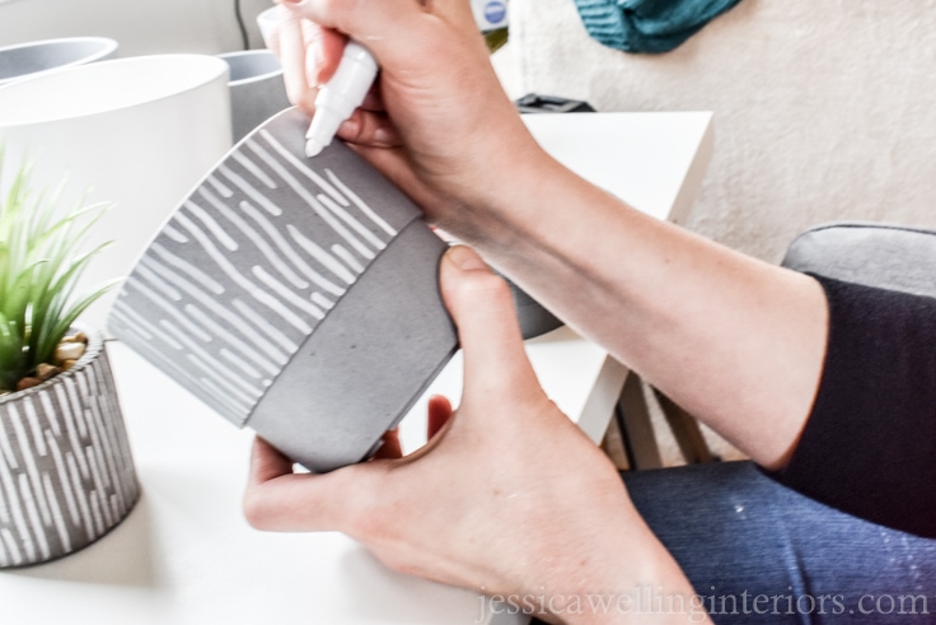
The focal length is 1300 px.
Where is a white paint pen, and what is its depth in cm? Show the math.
Position in the image: (341, 96)
Edges: (308, 155), (366, 50)
Apparent span = sqrt((366 - 308)^2 + (155 - 50)^2) = 120 px
Real span: about 4.9 cm
Depth = focal length * real span / apparent span = 1300 * 4.9 / 120 = 53.1 cm
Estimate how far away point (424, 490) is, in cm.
52.0
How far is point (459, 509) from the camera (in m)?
0.518
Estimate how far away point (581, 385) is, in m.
0.648
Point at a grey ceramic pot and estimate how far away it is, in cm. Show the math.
Position in the image: (294, 297)
Edges: (200, 185), (398, 419)
Apparent span = sqrt((398 - 200)^2 + (419 - 185)^2) = 307 px
Real span: about 11.7 cm
Depth = focal length * real span / apparent span = 1300 * 11.7 / 307 = 49.5 cm
